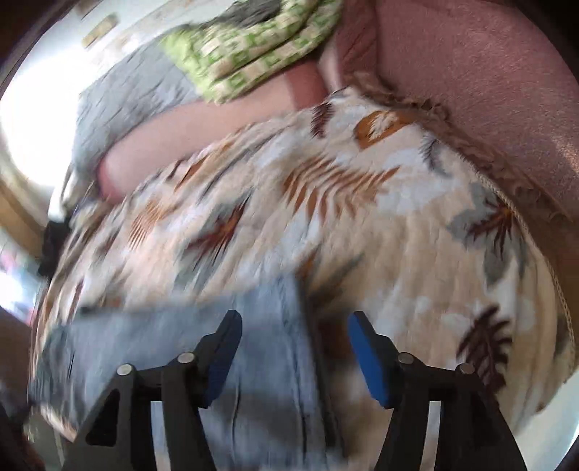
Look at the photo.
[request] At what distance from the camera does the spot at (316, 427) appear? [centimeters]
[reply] 12.7 centimeters
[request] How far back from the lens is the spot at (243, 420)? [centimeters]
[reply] 14.2 centimeters
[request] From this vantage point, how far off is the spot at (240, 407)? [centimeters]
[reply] 14.9 centimeters
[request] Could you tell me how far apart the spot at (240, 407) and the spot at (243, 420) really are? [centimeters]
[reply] 1.1 centimeters
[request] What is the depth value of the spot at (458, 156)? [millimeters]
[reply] 251 millimeters
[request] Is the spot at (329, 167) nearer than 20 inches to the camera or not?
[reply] yes
